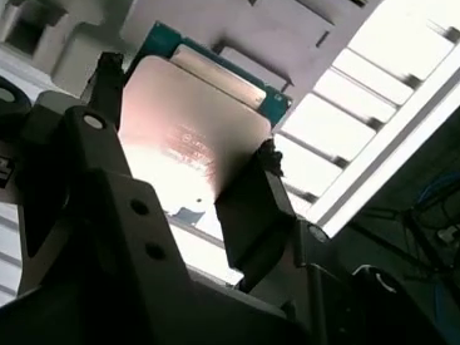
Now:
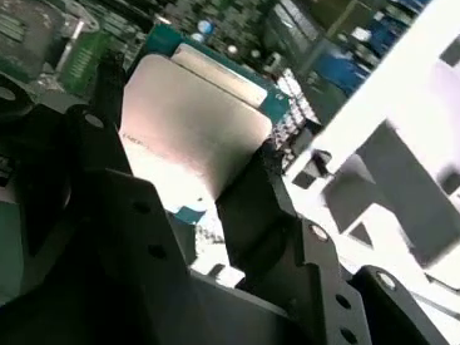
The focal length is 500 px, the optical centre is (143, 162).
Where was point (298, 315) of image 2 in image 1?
on the gripper
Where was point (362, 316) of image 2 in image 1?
on the gripper
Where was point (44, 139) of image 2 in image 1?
on the gripper
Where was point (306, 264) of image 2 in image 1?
on the gripper
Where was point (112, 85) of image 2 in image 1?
on the gripper
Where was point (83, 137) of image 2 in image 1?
on the gripper
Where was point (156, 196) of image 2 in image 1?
on the gripper
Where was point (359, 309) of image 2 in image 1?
on the gripper
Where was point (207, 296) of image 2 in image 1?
on the gripper
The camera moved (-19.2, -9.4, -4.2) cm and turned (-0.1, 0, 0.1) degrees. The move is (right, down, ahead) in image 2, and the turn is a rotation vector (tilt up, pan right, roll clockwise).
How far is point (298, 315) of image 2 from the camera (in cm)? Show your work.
In image 1: it moves with the camera, so can't triangulate
Estimated depth ≈ 9.1 cm
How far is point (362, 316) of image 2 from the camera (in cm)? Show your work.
In image 1: it moves with the camera, so can't triangulate
Estimated depth ≈ 9.1 cm
